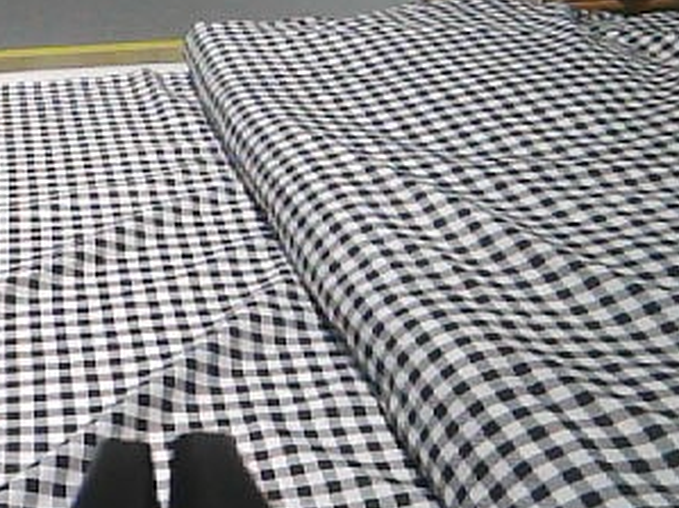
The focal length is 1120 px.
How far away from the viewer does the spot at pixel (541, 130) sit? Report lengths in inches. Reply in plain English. Estimated at 44.5 inches.
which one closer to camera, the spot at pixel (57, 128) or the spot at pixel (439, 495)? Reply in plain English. Should be the spot at pixel (439, 495).
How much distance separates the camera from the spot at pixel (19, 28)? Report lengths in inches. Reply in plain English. About 125.0 inches from the camera.
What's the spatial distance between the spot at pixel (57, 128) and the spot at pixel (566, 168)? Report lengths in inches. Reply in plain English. Roughly 23.0 inches in a straight line.
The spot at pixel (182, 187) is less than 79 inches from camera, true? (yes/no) yes
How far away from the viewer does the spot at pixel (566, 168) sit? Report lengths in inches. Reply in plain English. Roughly 41.8 inches.
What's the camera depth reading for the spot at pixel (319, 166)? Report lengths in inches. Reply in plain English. It's roughly 41.7 inches from the lens.
